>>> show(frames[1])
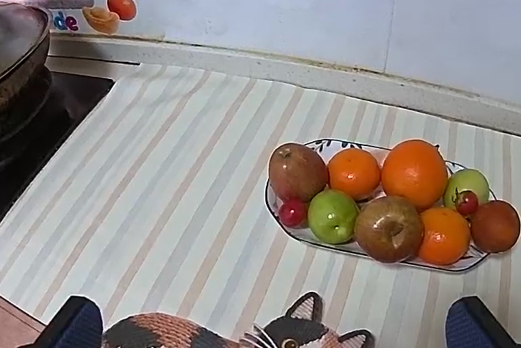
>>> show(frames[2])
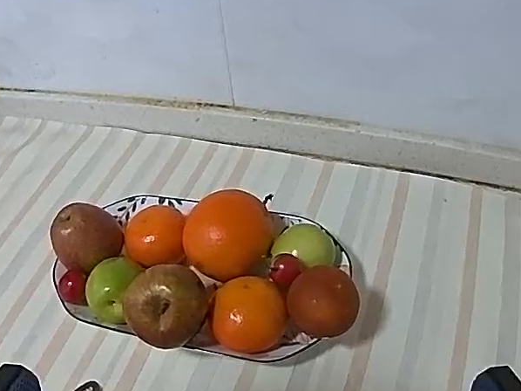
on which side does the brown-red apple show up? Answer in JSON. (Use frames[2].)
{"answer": "left"}
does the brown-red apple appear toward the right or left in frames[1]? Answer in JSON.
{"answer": "right"}
